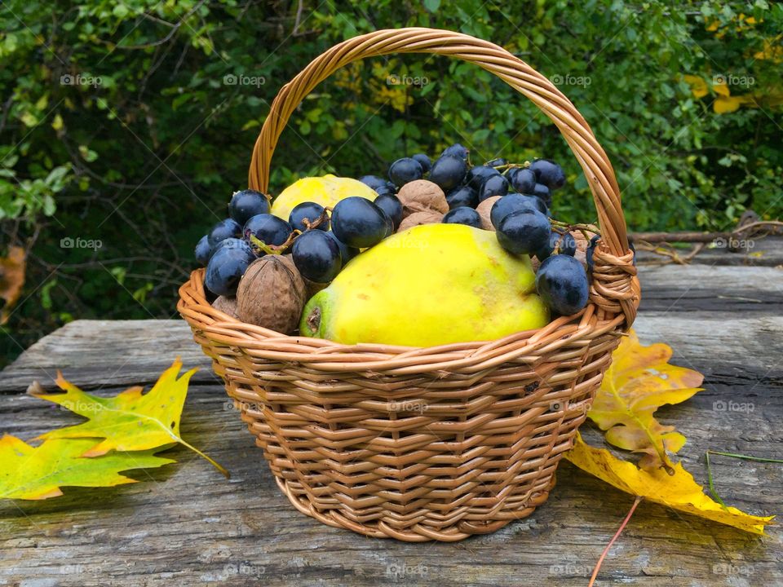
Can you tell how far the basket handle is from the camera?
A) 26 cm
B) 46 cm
B)

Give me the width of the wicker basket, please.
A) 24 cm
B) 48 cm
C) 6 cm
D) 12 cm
A)

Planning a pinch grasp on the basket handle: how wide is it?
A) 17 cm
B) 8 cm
A)

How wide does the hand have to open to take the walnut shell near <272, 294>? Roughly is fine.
3 cm.

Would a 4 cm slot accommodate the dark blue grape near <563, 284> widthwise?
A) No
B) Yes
B)

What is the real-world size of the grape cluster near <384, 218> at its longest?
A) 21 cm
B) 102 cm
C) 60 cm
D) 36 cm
A)

